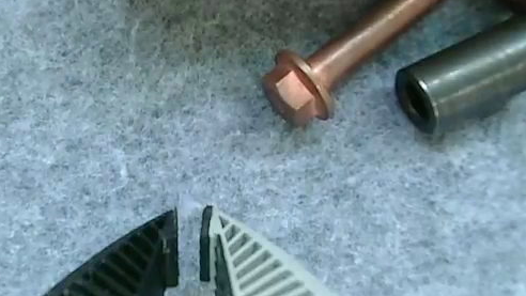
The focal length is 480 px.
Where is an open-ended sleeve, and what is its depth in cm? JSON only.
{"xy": [475, 72], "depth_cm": 10.9}
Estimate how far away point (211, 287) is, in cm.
12.8
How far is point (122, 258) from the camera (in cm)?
10.5
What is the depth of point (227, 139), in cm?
12.7
